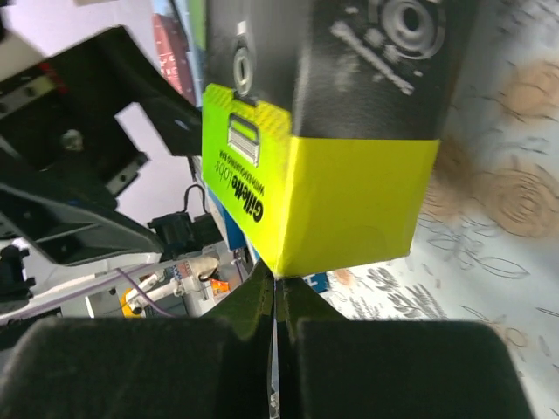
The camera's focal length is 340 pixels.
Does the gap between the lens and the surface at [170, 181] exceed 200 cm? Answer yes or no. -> No.
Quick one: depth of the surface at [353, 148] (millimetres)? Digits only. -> 95
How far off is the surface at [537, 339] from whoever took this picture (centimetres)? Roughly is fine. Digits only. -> 14
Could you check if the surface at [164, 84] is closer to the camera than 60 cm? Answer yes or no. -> Yes.
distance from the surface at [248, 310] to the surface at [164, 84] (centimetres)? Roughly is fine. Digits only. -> 21
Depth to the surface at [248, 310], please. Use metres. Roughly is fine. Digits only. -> 0.08
